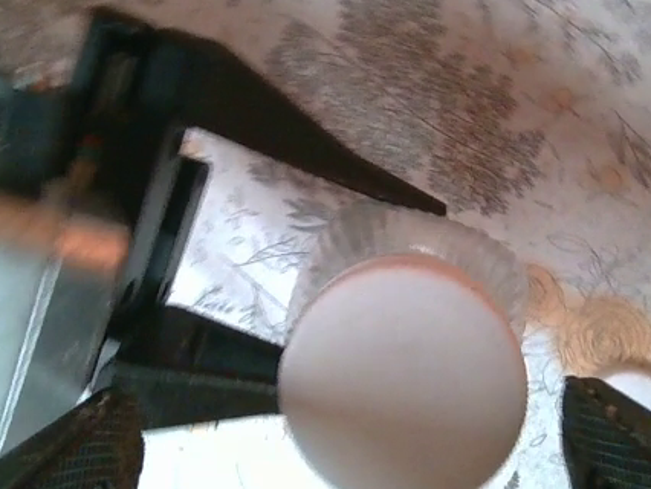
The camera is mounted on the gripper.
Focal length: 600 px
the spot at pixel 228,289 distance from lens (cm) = 31.0
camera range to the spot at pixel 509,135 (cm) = 29.2
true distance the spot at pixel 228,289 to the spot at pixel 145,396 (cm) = 16.2
